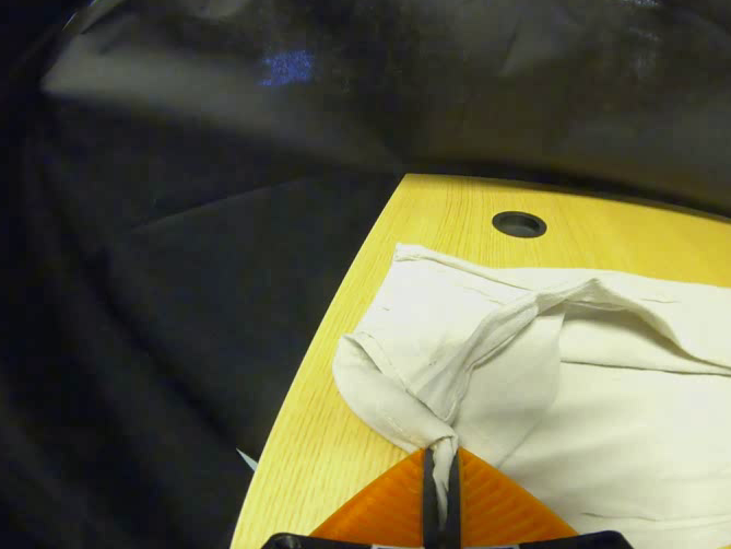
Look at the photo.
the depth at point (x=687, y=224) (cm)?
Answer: Approximately 30.6 cm
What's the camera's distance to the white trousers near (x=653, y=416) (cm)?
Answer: Approximately 12.9 cm
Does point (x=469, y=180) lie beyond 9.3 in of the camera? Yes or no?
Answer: Yes
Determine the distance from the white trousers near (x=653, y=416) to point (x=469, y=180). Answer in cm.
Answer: Approximately 36.6 cm
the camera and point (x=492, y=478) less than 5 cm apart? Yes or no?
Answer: No
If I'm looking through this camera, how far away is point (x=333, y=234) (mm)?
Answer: Approximately 456 mm
